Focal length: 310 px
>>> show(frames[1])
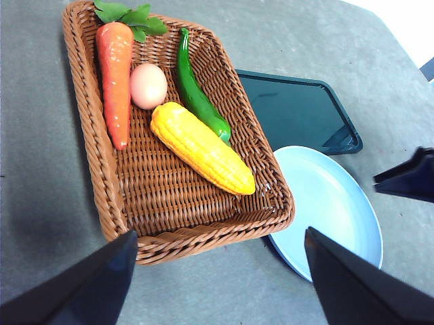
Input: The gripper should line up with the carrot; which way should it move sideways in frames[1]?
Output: Left.
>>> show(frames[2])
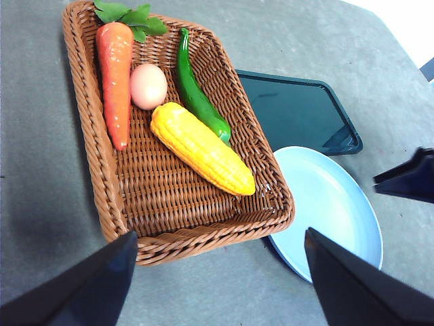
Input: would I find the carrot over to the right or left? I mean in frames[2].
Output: Left.
